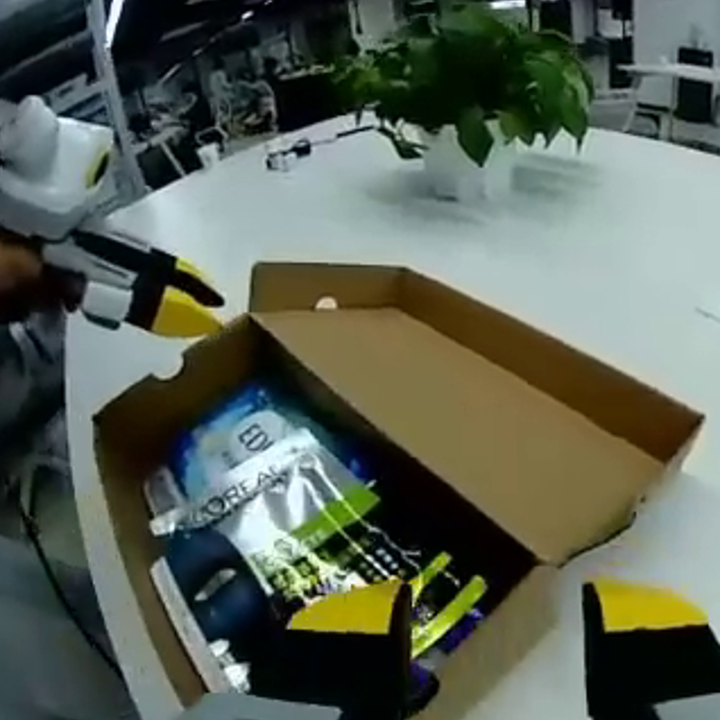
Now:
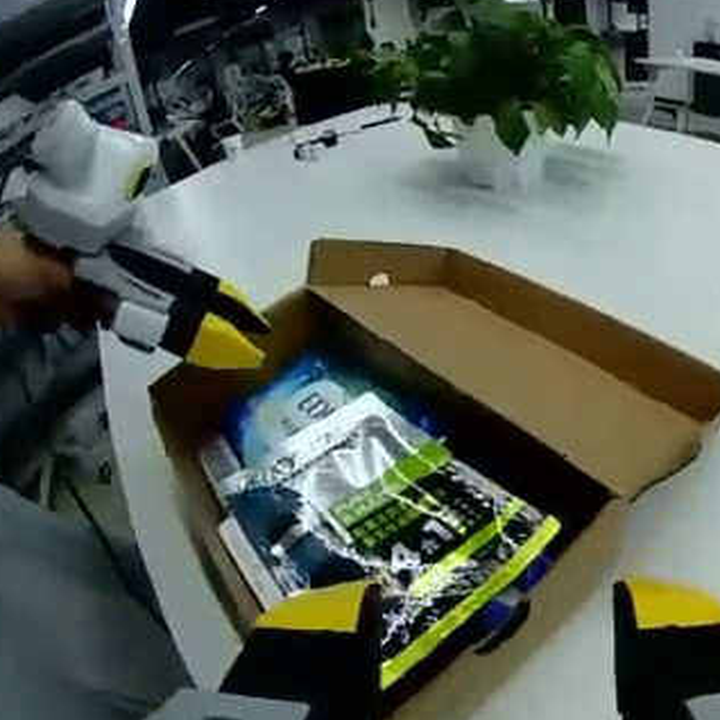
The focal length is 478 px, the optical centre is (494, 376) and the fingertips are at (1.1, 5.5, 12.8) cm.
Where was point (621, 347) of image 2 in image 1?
[578, 378]
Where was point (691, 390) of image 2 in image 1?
[650, 425]
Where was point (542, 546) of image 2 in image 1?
[470, 605]
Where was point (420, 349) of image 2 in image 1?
[352, 389]
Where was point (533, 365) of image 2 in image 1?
[479, 399]
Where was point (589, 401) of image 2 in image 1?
[535, 438]
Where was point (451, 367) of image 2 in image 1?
[382, 410]
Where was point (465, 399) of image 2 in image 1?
[391, 446]
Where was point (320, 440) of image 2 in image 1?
[253, 478]
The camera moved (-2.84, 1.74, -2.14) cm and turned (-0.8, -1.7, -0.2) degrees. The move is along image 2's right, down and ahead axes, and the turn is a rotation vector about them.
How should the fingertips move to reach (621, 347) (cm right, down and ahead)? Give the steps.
In image 1: (578, 378)
Lens distortion: too large to triangulate
Depth by eye ≈ 35.1 cm
Right of the camera ≈ 9.6 cm
Down from the camera ≈ -2.2 cm
From the fingertips = (right, down, depth) - fingertips = (9.6, -2.2, 35.1) - (1.1, 5.5, 12.8) = (8.5, -7.7, 22.3) cm
Would closing now pinch that exact spot? no
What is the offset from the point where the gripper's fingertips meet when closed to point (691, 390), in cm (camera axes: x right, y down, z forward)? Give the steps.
In image 1: (650, 425)
Lens distortion: small
Corrected for the turn = (650, 425) rotated by (0.8, 1.7, 0.2) degrees = (665, 419)
Shift in y = 419 - 390 = 29 px
Pixels from centre = 419 - 376 = 43 px
Depth = (focal length * move down - pixels from centre * move ahead) / shift = (478 * 1.74 - 43 * (-2.14)) / 29 = (831.72 - (-92.02)) / 29 = 923.74 / 29 = 31.9 cm
Right of the camera ≈ 14.0 cm
Down from the camera ≈ 1.0 cm
From the fingertips = (right, down, depth) - fingertips = (14.0, 1.0, 31.9) - (1.1, 5.5, 12.8) = (12.9, -4.5, 19.1) cm
Would closing now pinch that exact spot? no
